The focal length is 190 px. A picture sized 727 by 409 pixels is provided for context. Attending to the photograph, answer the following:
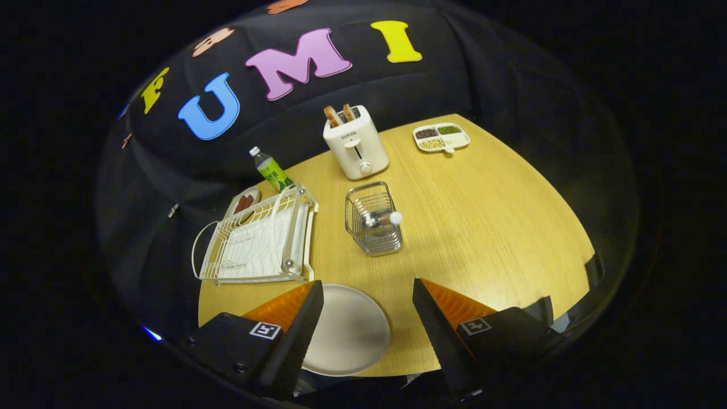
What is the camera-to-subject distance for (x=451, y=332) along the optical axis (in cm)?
6.6

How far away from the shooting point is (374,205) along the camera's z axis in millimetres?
342

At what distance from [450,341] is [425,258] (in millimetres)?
225

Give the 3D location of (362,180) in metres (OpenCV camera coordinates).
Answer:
(-0.015, -0.095, 0.479)

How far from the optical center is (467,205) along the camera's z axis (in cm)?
31.4

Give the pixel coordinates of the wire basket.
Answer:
(375, 241)

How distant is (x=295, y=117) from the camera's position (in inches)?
24.37

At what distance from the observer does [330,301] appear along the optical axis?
278 millimetres

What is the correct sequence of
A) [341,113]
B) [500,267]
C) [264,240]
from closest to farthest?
[500,267] → [264,240] → [341,113]

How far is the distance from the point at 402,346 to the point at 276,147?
869 millimetres

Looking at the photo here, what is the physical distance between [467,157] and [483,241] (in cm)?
26.2

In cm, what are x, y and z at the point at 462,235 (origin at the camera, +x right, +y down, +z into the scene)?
(15.5, 4.5, 28.0)

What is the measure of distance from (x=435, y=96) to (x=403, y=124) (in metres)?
0.229

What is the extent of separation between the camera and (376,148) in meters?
0.420

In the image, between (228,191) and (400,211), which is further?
(228,191)

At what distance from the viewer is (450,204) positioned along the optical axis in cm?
33.1

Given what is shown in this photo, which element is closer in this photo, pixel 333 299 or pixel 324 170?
pixel 333 299

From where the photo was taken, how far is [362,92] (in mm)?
594
